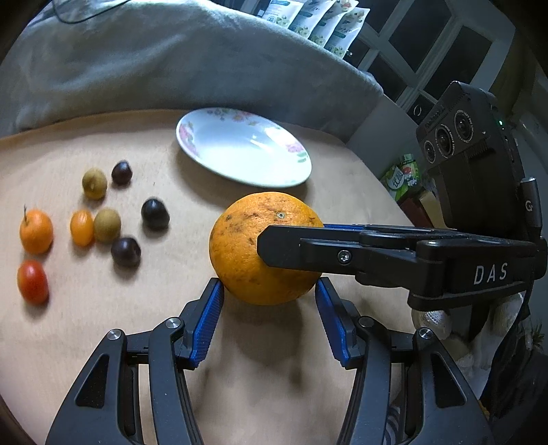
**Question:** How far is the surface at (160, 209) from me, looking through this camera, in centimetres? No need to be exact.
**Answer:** About 15 cm from the camera.

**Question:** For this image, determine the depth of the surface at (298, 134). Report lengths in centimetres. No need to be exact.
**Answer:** About 37 cm.

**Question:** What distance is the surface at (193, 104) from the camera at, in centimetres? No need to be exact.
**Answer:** The depth is 25 cm.

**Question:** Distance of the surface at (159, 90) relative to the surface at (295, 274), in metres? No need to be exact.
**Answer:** 0.28 m or so.

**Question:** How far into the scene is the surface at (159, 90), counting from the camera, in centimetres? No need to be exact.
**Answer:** Its depth is about 21 cm.

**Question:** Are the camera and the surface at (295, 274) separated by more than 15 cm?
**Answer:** No

